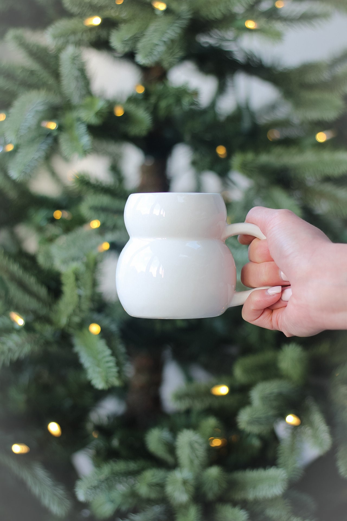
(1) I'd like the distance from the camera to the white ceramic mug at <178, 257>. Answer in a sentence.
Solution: The range from the camera to the white ceramic mug at <178, 257> is 44.3 centimeters.
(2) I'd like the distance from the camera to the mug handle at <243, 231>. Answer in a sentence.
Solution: The range from the camera to the mug handle at <243, 231> is 48.7 centimeters.
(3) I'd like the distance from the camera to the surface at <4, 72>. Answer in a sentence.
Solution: The range from the camera to the surface at <4, 72> is 64.8 centimeters.
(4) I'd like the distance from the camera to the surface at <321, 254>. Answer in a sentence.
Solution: The range from the camera to the surface at <321, 254> is 45.1 centimeters.
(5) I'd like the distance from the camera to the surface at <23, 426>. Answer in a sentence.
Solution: The range from the camera to the surface at <23, 426> is 69.8 centimeters.
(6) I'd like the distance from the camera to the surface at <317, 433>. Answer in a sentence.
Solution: The range from the camera to the surface at <317, 433> is 59.4 centimeters.
